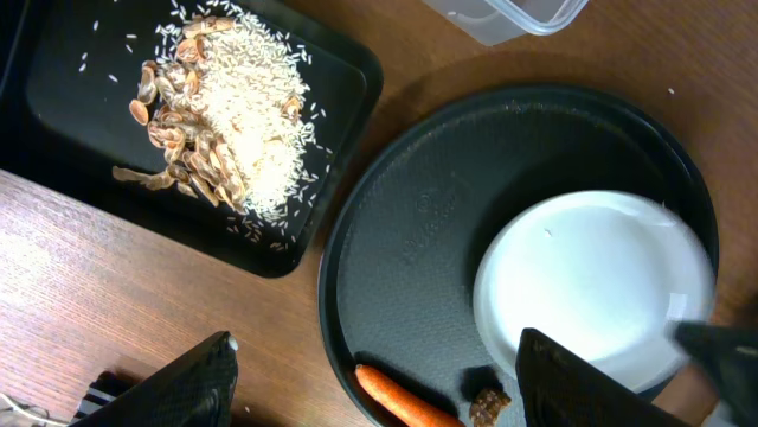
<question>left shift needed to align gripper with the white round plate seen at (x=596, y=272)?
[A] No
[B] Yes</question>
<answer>[A] No</answer>
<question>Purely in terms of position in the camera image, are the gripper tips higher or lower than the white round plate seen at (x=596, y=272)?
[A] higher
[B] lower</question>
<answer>[B] lower</answer>
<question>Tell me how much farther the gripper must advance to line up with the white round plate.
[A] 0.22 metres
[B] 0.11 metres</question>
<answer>[A] 0.22 metres</answer>
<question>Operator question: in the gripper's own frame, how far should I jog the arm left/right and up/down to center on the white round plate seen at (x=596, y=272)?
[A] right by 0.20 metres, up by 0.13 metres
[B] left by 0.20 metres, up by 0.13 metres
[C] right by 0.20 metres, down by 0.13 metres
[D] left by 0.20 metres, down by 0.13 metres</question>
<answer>[C] right by 0.20 metres, down by 0.13 metres</answer>
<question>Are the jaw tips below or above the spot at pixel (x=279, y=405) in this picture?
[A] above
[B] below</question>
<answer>[A] above</answer>
